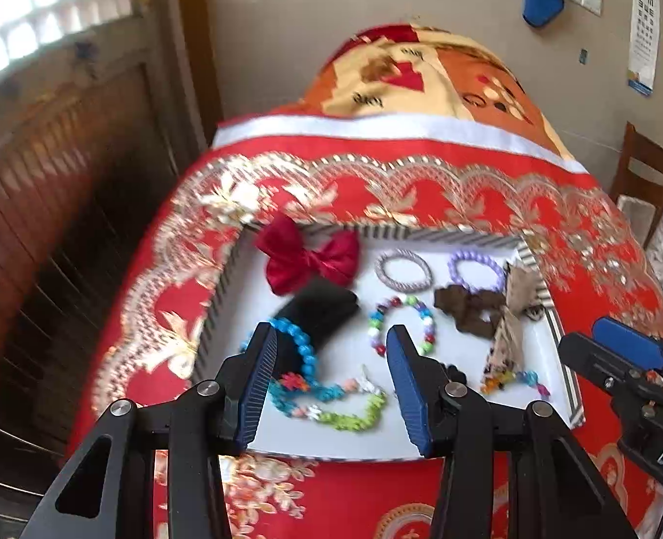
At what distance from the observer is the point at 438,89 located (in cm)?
45.1

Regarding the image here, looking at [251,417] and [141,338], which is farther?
[141,338]

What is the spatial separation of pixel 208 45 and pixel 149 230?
535 mm

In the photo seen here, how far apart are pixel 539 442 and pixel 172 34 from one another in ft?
2.552

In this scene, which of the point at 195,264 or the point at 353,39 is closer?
the point at 195,264

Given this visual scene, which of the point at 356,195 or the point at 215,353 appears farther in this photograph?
the point at 356,195

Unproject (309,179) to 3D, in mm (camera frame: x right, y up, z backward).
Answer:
(-30, 122, -398)

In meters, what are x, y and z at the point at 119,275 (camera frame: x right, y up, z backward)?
(-0.371, -0.012, -0.438)

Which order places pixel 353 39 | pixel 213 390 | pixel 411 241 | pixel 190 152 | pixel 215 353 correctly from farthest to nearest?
1. pixel 190 152
2. pixel 353 39
3. pixel 411 241
4. pixel 215 353
5. pixel 213 390

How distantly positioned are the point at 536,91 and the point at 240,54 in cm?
80.0

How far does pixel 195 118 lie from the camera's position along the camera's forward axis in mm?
622

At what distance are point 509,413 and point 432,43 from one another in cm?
74.2

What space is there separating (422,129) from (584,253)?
32.3 cm

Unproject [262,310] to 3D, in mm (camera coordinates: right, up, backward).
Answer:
(-66, -40, -287)

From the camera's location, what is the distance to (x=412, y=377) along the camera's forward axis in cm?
8.8

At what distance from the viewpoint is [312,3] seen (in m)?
0.493

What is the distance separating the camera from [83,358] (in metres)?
0.331

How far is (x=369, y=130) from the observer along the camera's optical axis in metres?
0.431

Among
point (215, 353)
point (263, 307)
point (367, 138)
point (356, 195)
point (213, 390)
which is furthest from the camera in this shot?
point (367, 138)

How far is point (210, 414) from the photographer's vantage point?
2.77 inches

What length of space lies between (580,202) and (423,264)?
382mm

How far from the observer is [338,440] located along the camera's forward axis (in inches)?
8.27

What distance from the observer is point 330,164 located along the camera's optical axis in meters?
0.408
